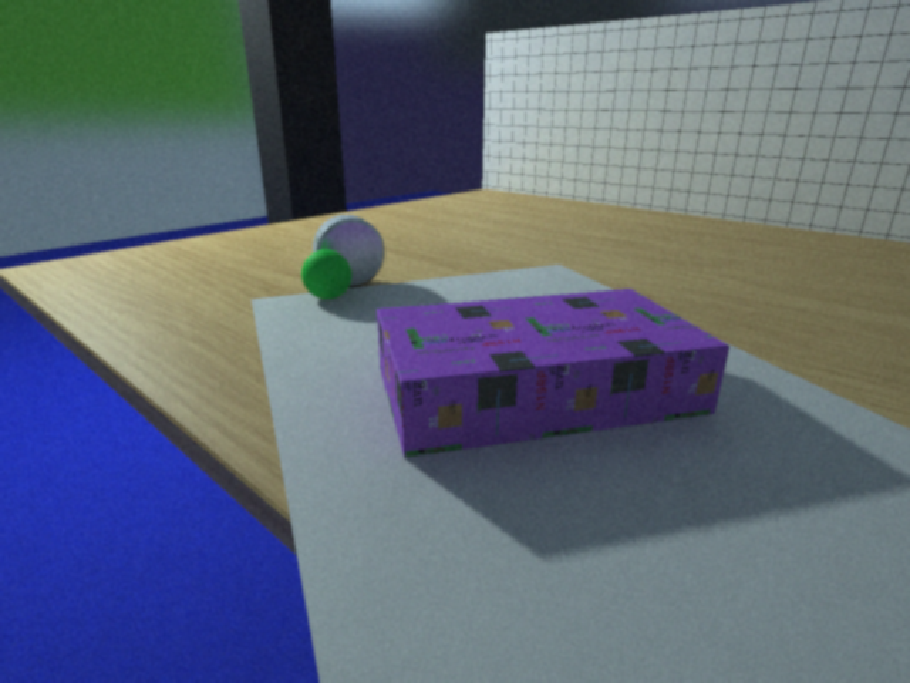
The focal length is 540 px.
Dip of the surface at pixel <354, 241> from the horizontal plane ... 90°
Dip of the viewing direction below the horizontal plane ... 24°
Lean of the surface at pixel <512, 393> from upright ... 0°
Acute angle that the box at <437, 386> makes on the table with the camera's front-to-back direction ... 76°
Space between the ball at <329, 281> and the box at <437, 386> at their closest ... 6.9 inches
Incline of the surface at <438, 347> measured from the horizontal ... 0°
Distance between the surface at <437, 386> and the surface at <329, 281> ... 12.1 inches
